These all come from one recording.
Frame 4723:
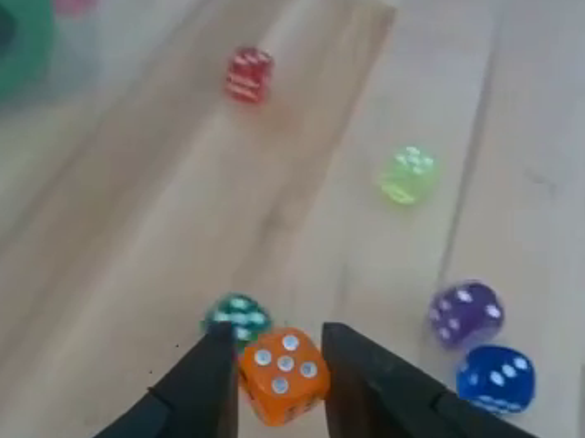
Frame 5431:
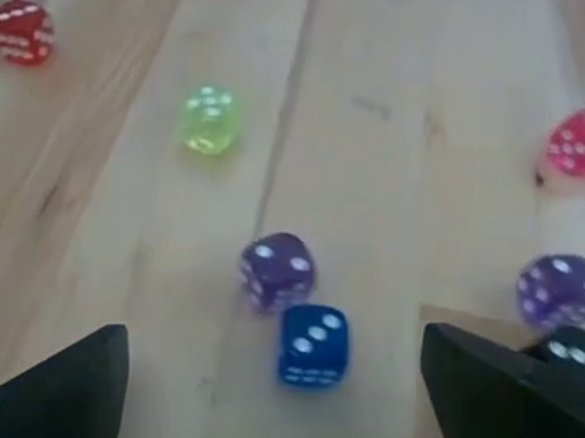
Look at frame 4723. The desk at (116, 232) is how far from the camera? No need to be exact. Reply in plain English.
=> Around 16 centimetres.
